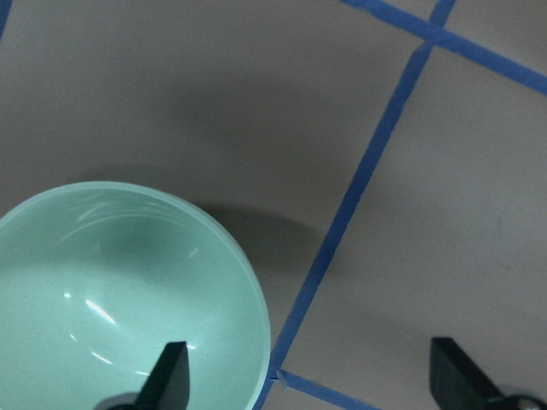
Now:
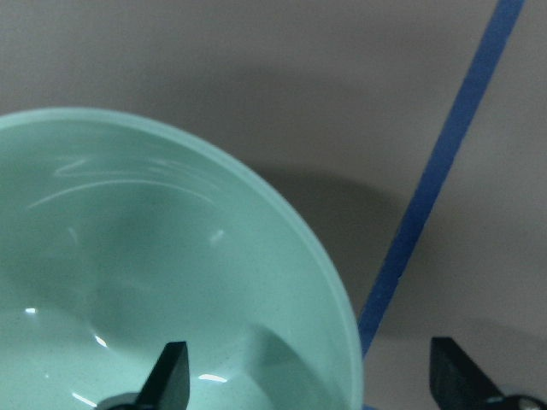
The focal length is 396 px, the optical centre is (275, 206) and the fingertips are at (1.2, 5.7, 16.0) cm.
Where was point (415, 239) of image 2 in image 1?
[329, 259]
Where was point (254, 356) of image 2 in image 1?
[214, 335]
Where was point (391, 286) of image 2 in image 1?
[313, 291]
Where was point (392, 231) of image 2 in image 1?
[314, 253]
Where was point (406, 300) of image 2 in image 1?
[322, 300]
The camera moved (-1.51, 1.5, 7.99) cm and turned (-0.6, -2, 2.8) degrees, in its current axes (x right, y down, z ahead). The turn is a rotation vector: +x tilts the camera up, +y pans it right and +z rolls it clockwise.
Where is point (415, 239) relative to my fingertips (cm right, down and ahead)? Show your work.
Same point in image 1: (329, 259)
Lens distortion: small
Without the rotation = (329, 259) rotated by (0.6, 2, -2.8) degrees = (346, 252)
Disparity in x = 346 - 415 = -69 px
Pixels from centre = 346 - 275 = 71 px
Depth = (focal length * move right - pixels from centre * move ahead) / disparity = (396 * (-1.51) - 71 * 7.99) / (-69) = (-597.96 - 567.29) / (-69) = -1165.25 / (-69) = 16.9 cm
Right of the camera = (x - centre x) * depth / focal length = (415 - 275) * 16.9 / 396 = 6.0 cm
Down from the camera = (y - centre y) * depth / focal length = (239 - 206) * 16.9 / 396 = 1.4 cm
Offset = (right, down, depth) - fingertips = (6.0, 1.4, 16.9) - (1.2, 5.7, 16.0) = (4.8, -4.3, 0.9) cm
Between the fingers? no
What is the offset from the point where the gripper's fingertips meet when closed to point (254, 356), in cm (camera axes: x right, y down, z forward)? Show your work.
Same point in image 1: (214, 335)
Lens distortion: small
Without the rotation = (214, 335) rotated by (0.6, 2, -2.8) degrees = (234, 332)
Disparity in y = 332 - 356 = -24 px
Pixels from centre = 332 - 206 = 126 px
Depth = (focal length * move down - pixels from centre * move ahead) / disparity = (396 * 1.5 - 126 * 7.99) / (-24) = (594 - 1006.74) / (-24) = -412.74 / (-24) = 17.2 cm
Right of the camera = (x - centre x) * depth / focal length = (254 - 275) * 17.2 / 396 = -0.9 cm
Down from the camera = (y - centre y) * depth / focal length = (356 - 206) * 17.2 / 396 = 6.5 cm
Offset = (right, down, depth) - fingertips = (-0.9, 6.5, 17.2) - (1.2, 5.7, 16.0) = (-2.1, 0.8, 1.2) cm
Between the fingers? maybe
